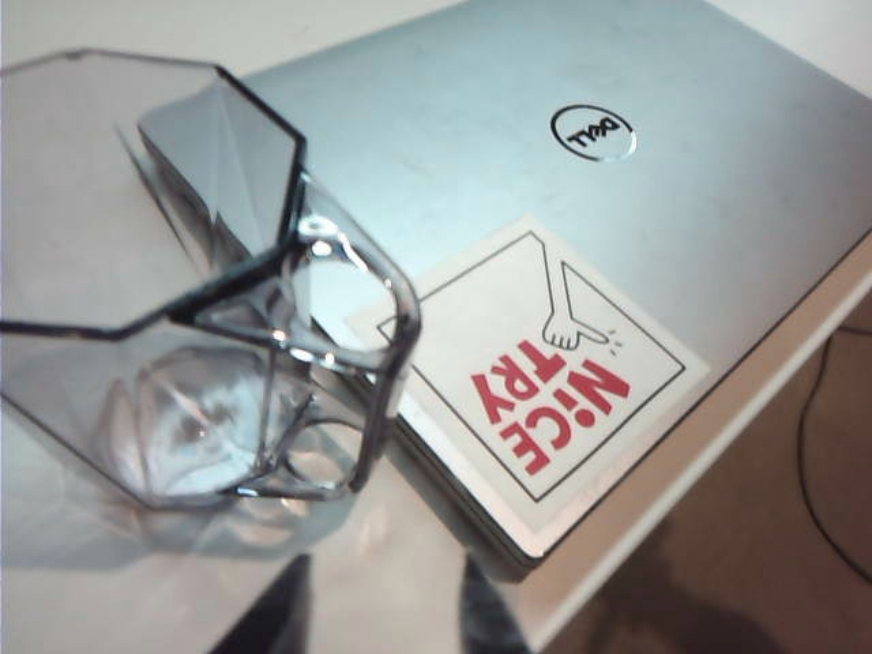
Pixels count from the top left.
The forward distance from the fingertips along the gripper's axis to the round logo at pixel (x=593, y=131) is 23.0 cm.
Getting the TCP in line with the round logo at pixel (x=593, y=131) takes 7.4 cm right and 2.0 cm up.
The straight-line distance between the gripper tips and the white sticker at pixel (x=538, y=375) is 11.9 cm.
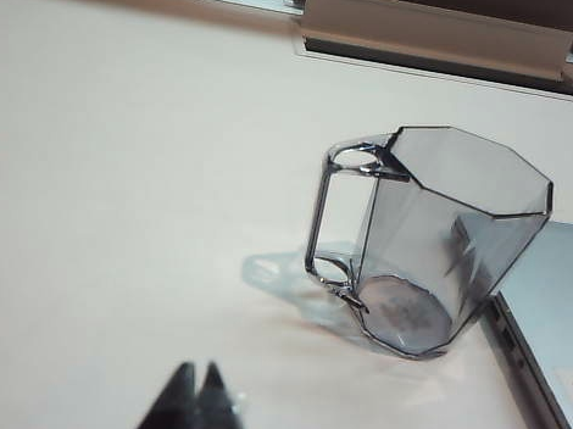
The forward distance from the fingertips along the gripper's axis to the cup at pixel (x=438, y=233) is 14.7 cm.
